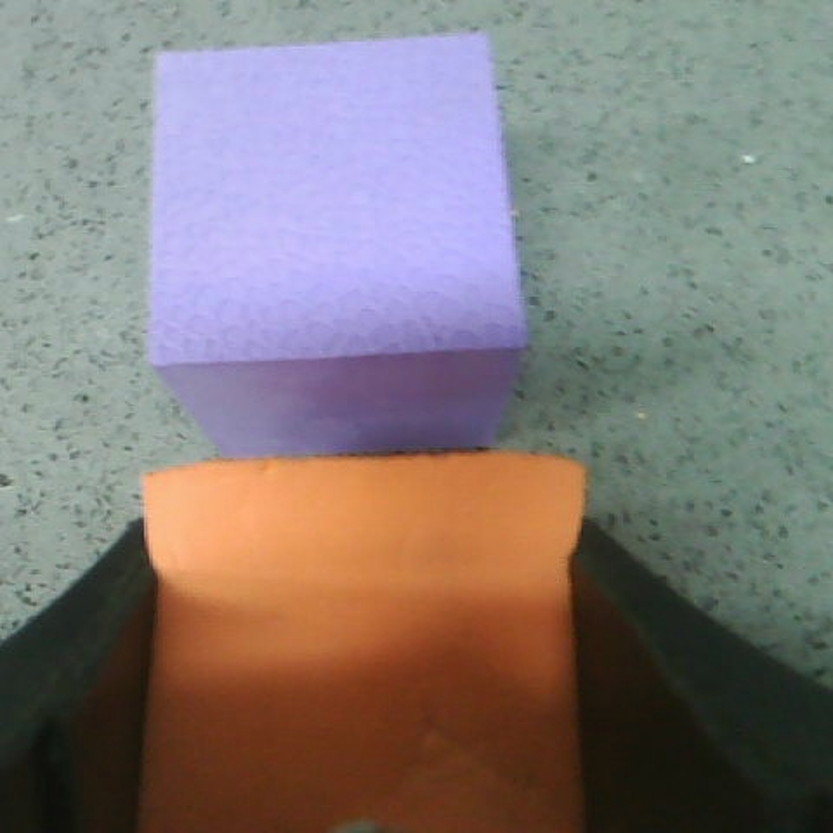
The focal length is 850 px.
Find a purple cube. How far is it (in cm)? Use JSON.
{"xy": [335, 304], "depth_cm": 13.7}
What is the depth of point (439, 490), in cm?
10.4
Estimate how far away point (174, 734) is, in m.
0.10
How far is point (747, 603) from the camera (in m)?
0.17
